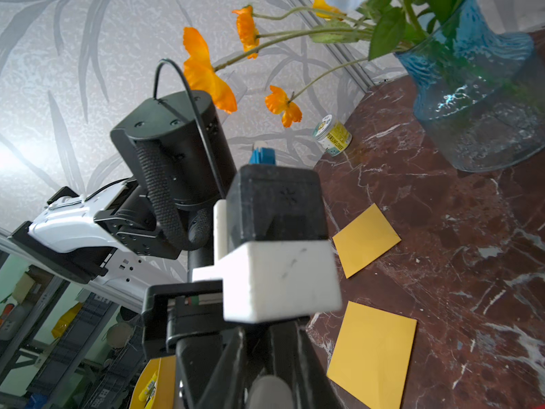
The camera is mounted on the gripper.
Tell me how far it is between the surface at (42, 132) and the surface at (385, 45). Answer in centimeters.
84.2 cm
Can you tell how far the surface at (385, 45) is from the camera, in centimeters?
24.9 cm
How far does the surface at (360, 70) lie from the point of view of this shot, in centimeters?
77.6 cm
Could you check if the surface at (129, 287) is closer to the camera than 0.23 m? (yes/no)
No
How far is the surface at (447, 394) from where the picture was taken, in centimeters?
23.7 cm
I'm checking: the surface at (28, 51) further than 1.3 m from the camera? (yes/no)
No
